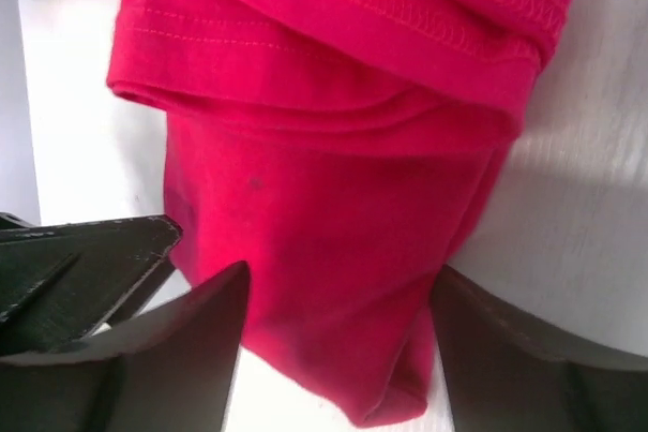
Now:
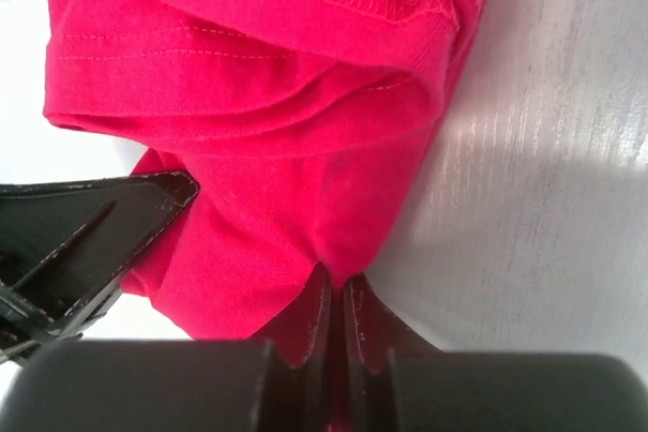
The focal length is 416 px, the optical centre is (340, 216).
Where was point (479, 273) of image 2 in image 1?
[525, 280]
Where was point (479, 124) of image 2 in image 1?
[533, 145]
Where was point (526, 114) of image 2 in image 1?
[580, 137]
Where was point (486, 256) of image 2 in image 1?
[533, 264]
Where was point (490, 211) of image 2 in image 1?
[539, 223]
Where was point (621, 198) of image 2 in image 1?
out of view
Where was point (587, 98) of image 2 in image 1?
[639, 125]
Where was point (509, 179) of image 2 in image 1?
[560, 195]
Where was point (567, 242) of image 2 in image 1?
[612, 254]
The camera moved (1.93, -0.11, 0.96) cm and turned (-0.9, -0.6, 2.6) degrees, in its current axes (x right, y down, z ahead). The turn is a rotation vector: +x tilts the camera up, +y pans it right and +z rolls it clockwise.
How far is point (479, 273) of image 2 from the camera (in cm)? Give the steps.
Match in image 1: (525, 280)
Lens distortion: small
Corrected for the turn = (525, 280) rotated by (0.9, 0.6, -2.6) degrees = (532, 265)
Parallax in x = 532 − 479 = 53 px
Pixels from centre = 532 − 340 = 192 px
Depth = (focal length × move right − pixels from centre × move ahead) ÷ parallax = (416 × 1.93 − 192 × 0.96) ÷ 53 = (802.88 − 184.32) ÷ 53 = 618.56 ÷ 53 = 11.7 cm
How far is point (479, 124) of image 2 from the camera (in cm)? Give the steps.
Match in image 1: (533, 145)
Lens distortion: small
Corrected for the turn = (533, 145) rotated by (0.9, 0.6, -2.6) degrees = (535, 129)
Parallax in x = 535 − 479 = 56 px
Pixels from centre = 535 − 340 = 195 px
Depth = (focal length × move right − pixels from centre × move ahead) ÷ parallax = (416 × 1.93 − 195 × 0.96) ÷ 56 = (802.88 − 187.2) ÷ 56 = 615.68 ÷ 56 = 11.0 cm
